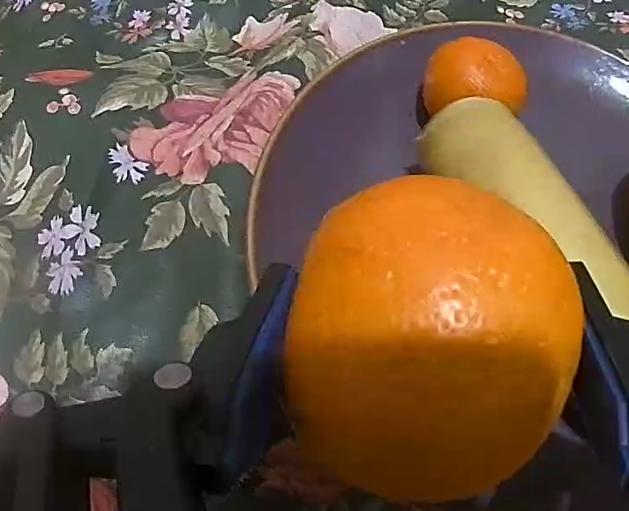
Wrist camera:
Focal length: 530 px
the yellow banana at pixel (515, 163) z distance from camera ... 133 millimetres
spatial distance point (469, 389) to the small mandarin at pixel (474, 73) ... 119 millimetres
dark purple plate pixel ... (343, 136)
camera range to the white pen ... not in view
